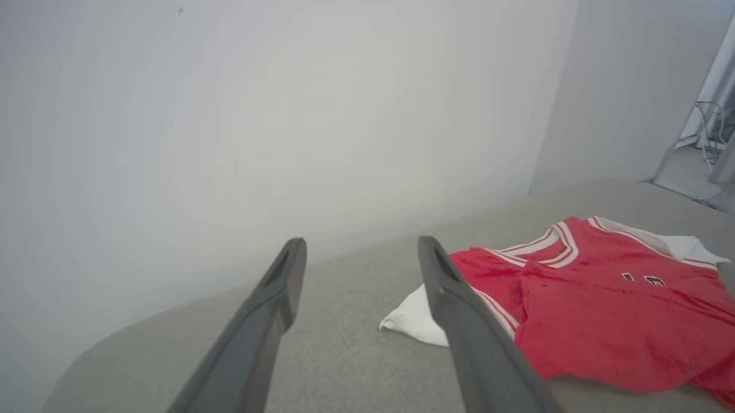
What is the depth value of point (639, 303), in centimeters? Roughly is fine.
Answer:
about 28 cm
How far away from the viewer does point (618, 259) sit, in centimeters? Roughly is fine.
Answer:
about 34 cm
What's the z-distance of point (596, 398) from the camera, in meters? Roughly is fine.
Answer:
about 0.22 m
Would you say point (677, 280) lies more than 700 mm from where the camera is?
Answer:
no
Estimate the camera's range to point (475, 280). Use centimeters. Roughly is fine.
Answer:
about 33 cm
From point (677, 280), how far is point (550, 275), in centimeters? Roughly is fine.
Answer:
about 14 cm
